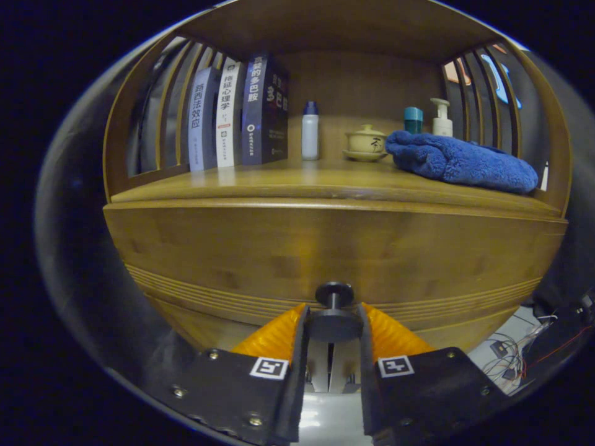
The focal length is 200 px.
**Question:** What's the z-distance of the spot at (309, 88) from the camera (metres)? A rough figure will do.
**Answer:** 0.38

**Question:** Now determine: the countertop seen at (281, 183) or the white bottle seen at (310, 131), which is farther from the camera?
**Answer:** white bottle

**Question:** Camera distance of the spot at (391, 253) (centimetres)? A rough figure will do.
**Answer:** 11

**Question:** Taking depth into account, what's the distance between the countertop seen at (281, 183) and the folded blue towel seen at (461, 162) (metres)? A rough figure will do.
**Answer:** 0.15

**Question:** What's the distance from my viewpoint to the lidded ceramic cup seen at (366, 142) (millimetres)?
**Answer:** 311

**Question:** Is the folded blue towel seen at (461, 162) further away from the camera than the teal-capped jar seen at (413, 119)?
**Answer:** nope

